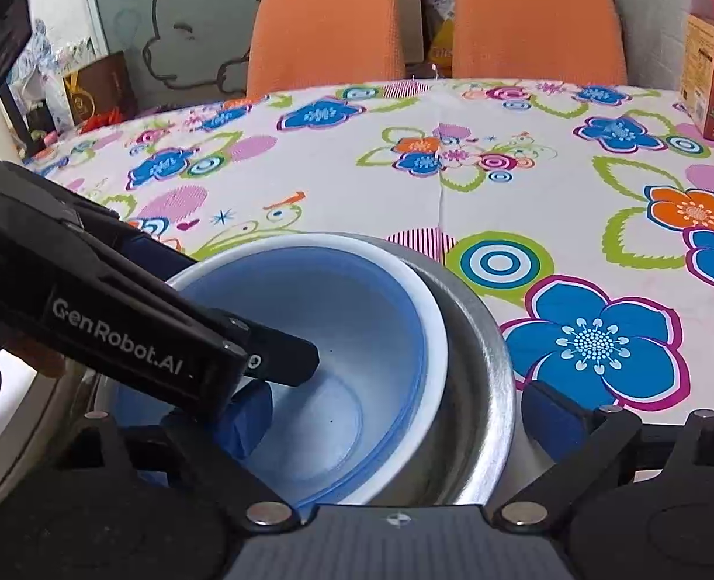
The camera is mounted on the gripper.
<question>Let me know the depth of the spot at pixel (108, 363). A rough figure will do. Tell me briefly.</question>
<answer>About 9 centimeters from the camera.</answer>
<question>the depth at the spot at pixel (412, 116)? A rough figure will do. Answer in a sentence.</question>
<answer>Its depth is about 38 centimeters.</answer>
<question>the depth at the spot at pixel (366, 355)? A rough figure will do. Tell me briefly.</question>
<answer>17 centimeters, roughly.</answer>
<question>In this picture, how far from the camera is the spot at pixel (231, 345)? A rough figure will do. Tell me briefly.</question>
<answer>About 11 centimeters from the camera.</answer>
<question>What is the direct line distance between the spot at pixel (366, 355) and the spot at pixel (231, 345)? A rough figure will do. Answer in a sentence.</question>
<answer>It comes to 7 centimeters.</answer>
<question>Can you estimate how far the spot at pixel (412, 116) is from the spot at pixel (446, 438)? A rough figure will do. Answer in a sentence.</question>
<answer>The distance is about 35 centimeters.</answer>
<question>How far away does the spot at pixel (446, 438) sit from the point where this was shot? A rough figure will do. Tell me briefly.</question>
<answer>Close to 10 centimeters.</answer>
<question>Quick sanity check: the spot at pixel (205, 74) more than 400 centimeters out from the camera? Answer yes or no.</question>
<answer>no</answer>
